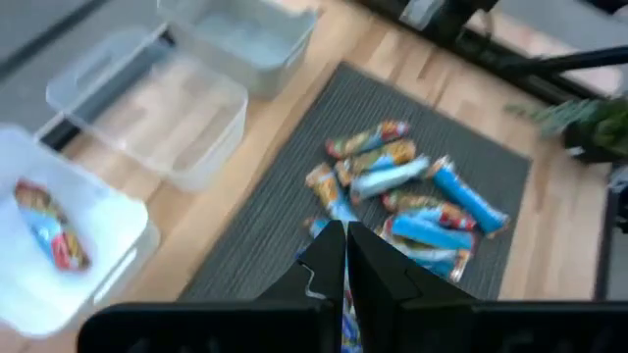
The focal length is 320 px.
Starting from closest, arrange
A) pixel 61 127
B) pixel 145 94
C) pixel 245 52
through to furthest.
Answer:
pixel 61 127 < pixel 145 94 < pixel 245 52

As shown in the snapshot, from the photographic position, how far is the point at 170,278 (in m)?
0.37

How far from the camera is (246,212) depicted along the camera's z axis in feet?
1.36

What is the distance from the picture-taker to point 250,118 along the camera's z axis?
469 millimetres

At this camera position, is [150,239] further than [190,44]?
No

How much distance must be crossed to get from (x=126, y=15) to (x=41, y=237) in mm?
1621

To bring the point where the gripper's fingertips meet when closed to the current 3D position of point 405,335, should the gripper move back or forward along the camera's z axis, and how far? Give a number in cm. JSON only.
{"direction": "back", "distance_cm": 5.5}

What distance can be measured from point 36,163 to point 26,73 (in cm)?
144.8

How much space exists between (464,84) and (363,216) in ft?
1.05

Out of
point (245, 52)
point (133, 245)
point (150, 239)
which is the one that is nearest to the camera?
point (133, 245)

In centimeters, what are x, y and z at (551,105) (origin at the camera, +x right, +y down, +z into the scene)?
(42.2, -13.3, 56.3)

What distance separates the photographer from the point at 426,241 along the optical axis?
414 millimetres

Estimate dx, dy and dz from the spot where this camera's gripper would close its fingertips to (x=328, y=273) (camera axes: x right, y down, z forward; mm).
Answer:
(-8, 1, -41)

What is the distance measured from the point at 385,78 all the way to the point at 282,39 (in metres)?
0.18

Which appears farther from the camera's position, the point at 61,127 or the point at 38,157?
the point at 61,127

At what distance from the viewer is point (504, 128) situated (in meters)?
0.53

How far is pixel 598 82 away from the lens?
596 mm

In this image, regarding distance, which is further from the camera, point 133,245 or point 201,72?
point 201,72

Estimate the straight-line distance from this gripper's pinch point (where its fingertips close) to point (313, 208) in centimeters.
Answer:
32.0

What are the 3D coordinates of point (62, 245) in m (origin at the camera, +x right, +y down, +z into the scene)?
(-0.272, 0.071, 0.336)

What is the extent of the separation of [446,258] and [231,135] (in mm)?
315

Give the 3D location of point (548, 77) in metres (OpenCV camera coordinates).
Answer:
(0.422, -0.185, 0.573)

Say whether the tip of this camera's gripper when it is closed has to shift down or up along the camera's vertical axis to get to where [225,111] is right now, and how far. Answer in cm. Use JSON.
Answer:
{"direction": "up", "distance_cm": 11.9}

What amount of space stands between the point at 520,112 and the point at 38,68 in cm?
182.3

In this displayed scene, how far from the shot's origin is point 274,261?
39.5 centimetres

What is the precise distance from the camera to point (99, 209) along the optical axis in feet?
1.26

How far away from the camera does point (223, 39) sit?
1.683 feet
